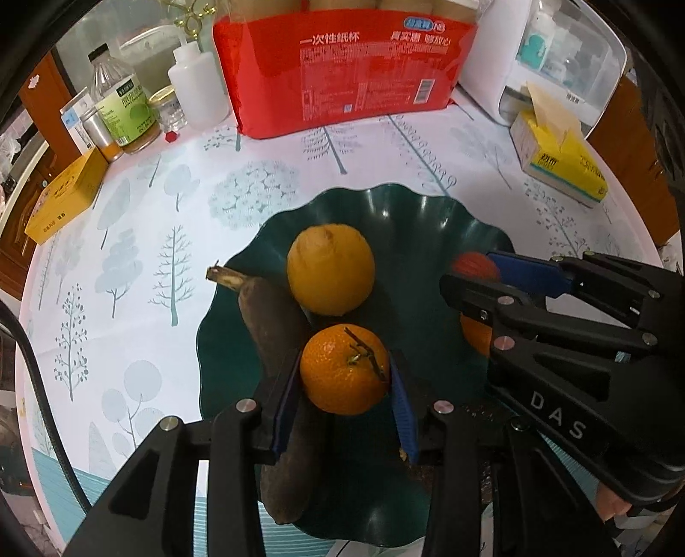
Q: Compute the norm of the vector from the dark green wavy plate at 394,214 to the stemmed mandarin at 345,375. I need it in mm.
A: 132 millimetres
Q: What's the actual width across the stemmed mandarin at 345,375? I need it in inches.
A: 1.4 inches
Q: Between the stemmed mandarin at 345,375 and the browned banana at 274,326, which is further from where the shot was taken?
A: the browned banana
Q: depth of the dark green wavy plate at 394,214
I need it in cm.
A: 18.6 centimetres
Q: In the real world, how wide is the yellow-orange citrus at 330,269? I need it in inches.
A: 2.0 inches
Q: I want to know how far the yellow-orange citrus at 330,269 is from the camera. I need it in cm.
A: 13.3 centimetres
